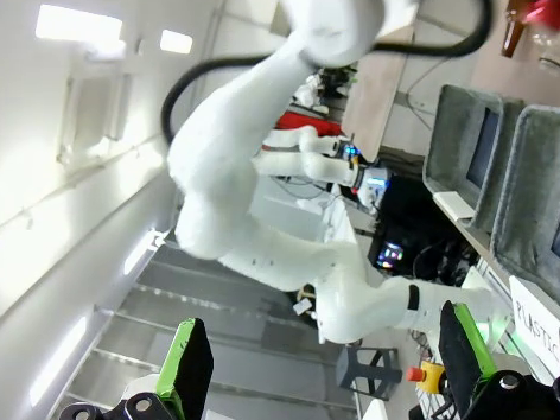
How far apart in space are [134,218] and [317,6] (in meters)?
4.496

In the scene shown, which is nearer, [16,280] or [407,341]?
[16,280]

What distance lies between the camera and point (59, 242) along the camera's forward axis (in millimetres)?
2872

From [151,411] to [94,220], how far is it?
3.665 metres

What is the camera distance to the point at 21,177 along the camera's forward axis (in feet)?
7.387

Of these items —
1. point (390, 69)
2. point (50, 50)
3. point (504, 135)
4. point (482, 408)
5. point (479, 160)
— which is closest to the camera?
point (482, 408)

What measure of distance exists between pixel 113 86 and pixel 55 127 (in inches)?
32.15

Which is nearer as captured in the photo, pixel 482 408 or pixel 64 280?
pixel 482 408

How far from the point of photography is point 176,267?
17.323ft

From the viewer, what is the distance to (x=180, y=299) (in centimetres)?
472.7

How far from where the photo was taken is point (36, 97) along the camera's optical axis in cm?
220.7

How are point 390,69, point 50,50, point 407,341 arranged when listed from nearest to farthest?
point 390,69 < point 50,50 < point 407,341

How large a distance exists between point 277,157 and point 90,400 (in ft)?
8.269

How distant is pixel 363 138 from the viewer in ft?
6.832

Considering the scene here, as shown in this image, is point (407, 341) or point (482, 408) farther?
point (407, 341)

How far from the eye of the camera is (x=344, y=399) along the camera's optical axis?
13.005ft

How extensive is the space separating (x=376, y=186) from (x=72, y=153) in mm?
2130

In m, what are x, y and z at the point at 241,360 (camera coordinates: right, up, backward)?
(-0.397, -1.490, -4.131)

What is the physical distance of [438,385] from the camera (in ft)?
3.146

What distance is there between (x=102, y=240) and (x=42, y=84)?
1.872m

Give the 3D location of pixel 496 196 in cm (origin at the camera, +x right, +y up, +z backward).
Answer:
(33.5, 2.3, -61.4)

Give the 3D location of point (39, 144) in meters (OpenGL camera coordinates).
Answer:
(-1.485, 0.409, -2.372)

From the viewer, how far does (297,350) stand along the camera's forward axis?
14.834 feet
